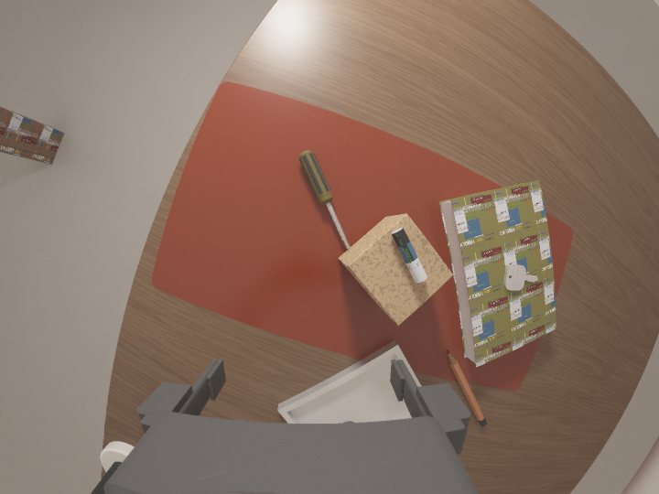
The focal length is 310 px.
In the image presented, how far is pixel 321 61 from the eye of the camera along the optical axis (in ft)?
0.937

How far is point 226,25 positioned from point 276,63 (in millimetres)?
1130

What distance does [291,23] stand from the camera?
28.0 cm

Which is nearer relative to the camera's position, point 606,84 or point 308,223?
point 308,223

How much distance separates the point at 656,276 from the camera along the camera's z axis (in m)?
0.351

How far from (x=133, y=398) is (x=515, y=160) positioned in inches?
21.45

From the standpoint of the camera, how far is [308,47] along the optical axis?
283 millimetres

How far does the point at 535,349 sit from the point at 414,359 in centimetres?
18.2

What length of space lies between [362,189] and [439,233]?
9.3 cm

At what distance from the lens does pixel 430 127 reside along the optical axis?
0.299m

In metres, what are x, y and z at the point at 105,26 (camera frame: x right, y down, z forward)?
(-1.128, -1.109, 0.962)

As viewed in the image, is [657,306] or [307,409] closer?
[307,409]

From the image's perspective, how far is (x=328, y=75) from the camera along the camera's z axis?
28.7cm

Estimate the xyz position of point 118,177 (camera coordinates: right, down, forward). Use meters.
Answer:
(-0.865, -0.283, 1.029)

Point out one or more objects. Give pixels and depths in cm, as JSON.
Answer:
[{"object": "battery", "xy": [409, 255], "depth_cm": 22.5}, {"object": "box", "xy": [393, 269], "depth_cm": 23.5}, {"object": "tray", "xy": [352, 393], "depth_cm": 30.5}, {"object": "pencil", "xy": [467, 390], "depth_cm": 31.0}, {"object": "key", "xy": [516, 277], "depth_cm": 28.2}, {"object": "screwdriver", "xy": [320, 187], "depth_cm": 27.9}]

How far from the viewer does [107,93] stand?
99.6cm

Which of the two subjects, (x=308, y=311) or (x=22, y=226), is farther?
(x=22, y=226)

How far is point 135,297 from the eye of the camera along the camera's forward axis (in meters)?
0.284
